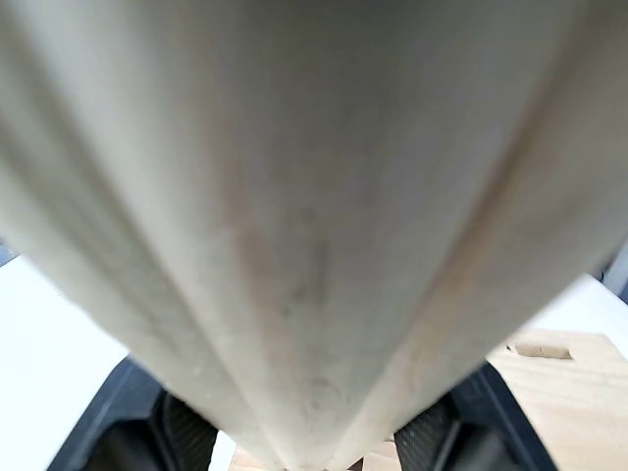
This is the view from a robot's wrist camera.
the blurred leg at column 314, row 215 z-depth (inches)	2
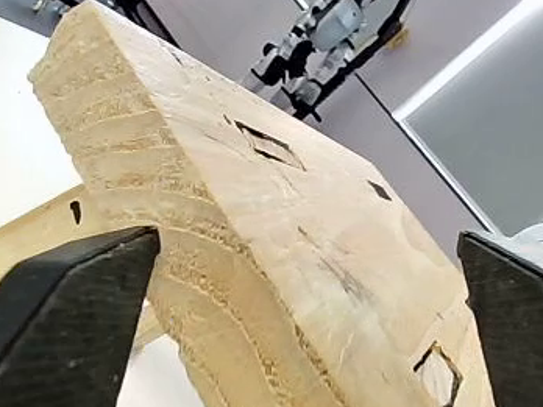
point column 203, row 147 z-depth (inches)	5
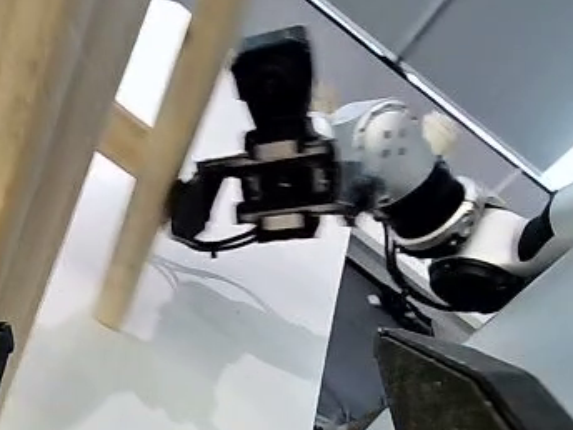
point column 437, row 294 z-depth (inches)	18
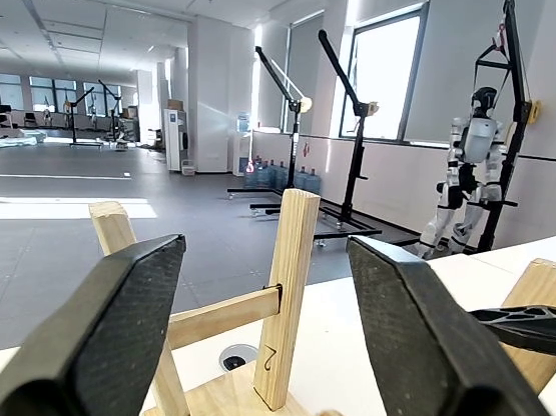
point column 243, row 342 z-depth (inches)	16
